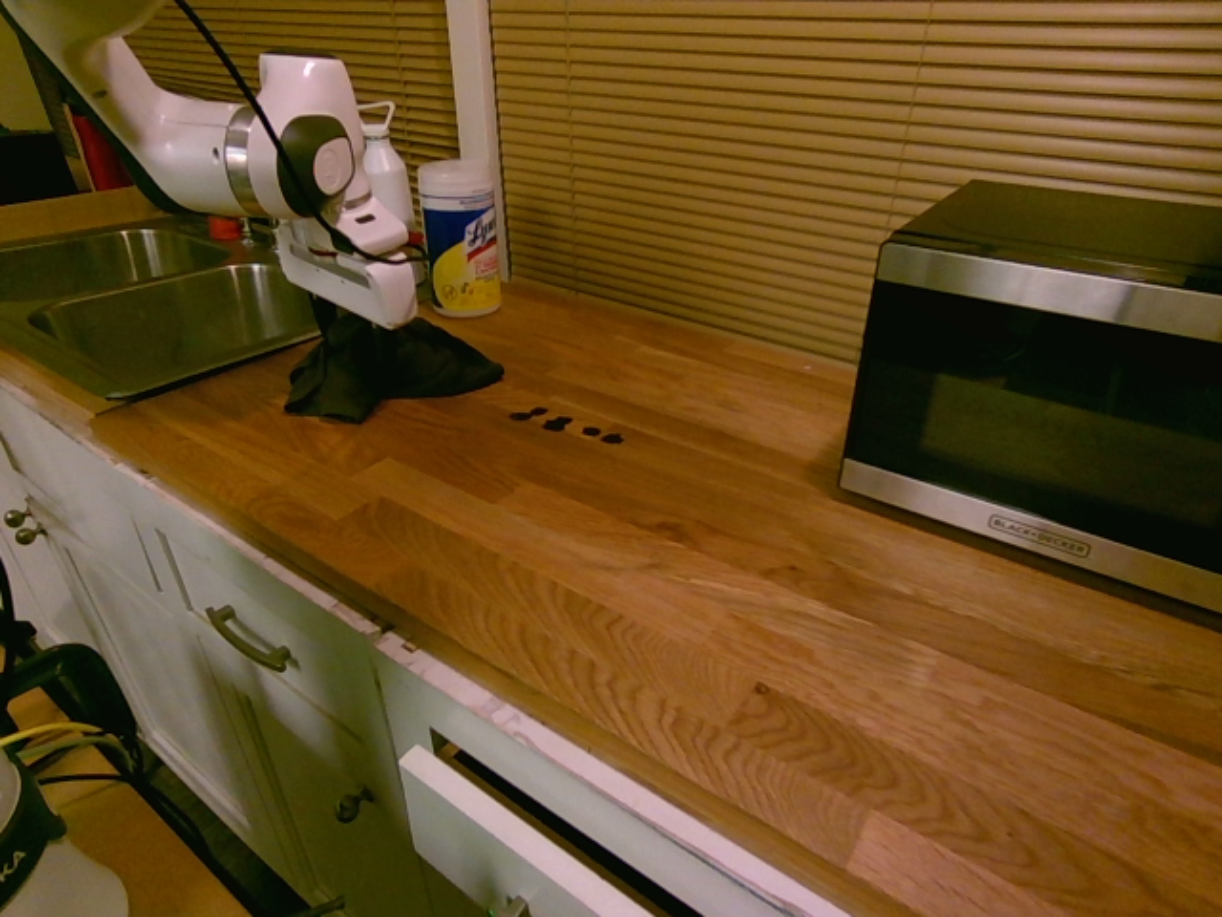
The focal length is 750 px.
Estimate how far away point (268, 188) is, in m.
0.64
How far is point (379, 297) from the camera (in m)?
0.77
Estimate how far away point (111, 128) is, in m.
0.61
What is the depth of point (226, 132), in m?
0.63
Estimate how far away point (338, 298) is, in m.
0.83
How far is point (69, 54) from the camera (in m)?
0.52
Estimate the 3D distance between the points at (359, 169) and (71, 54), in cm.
26.4
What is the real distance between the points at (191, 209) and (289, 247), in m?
0.17
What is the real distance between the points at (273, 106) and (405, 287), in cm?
20.1
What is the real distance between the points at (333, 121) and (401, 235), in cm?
12.4
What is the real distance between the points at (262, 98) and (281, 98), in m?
0.02
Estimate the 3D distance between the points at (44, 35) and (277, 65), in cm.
19.2
